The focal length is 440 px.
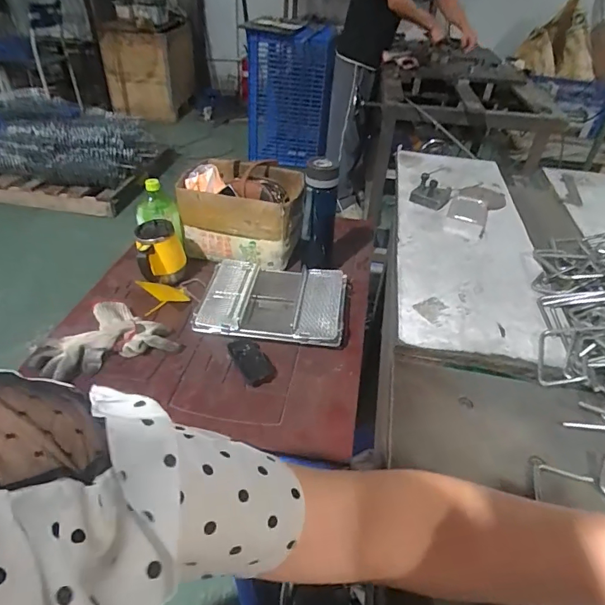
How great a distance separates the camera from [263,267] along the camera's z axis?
1.097m

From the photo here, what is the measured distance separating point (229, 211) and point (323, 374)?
1.472ft

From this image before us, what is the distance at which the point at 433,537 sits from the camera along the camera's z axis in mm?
294

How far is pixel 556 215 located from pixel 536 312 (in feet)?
1.332

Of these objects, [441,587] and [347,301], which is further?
[347,301]

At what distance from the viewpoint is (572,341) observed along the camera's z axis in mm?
563

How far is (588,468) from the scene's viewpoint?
0.436 m

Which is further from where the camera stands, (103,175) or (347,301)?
(103,175)

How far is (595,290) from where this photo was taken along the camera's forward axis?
0.621 m

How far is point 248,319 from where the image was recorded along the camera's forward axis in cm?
92.4

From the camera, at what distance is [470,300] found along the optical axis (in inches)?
24.97

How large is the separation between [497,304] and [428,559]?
428 mm

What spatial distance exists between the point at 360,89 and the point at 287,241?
1627 mm

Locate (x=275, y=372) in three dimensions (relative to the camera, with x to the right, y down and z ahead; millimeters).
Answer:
(-54, 137, 844)

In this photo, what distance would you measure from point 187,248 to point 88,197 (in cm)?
181.9

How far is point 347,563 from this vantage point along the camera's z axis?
0.298 metres

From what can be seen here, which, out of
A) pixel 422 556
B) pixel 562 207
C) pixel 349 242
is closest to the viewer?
pixel 422 556

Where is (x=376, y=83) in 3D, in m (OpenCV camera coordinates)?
(0.383, -1.131, 2.261)

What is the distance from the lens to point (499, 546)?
280 millimetres

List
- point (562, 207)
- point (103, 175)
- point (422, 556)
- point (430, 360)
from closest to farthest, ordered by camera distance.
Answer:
1. point (422, 556)
2. point (430, 360)
3. point (562, 207)
4. point (103, 175)

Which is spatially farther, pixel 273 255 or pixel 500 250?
pixel 273 255

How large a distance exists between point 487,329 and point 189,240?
2.556 feet

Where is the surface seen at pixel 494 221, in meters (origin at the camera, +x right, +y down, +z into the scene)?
(0.366, -0.155, 0.835)
